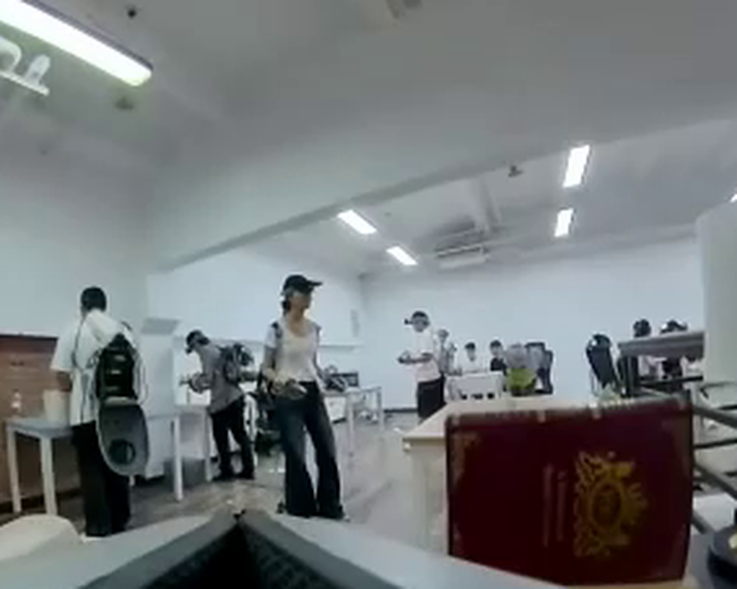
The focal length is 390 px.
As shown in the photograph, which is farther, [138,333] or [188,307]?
[188,307]

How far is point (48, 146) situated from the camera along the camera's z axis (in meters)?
2.601

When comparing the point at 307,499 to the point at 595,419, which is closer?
the point at 595,419

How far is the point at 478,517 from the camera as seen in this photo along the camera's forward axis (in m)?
0.349

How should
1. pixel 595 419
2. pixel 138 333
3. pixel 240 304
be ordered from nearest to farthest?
pixel 595 419 < pixel 138 333 < pixel 240 304

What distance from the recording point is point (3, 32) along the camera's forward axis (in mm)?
1529

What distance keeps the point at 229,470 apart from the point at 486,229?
5.301 m

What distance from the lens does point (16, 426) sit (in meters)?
1.922

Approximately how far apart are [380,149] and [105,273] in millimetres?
2627

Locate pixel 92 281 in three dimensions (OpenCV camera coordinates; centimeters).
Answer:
(-243.8, -15.5, 291.0)

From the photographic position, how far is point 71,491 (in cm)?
237.5

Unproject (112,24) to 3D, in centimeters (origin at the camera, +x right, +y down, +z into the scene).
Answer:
(-158.7, -192.2, 200.5)

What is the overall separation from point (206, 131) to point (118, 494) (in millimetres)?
3132

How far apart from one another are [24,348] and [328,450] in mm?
2538

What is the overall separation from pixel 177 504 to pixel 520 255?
20.140 ft

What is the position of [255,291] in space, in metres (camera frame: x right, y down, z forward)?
(-1.467, -0.045, 5.013)

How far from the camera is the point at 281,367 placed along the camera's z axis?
2358mm

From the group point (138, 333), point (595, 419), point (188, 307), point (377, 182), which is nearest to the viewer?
point (595, 419)

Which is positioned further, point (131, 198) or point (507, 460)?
point (131, 198)

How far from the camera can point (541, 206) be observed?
248.52 inches

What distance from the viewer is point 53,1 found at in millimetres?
1605

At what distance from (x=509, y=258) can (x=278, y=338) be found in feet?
17.332

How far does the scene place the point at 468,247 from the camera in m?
6.576
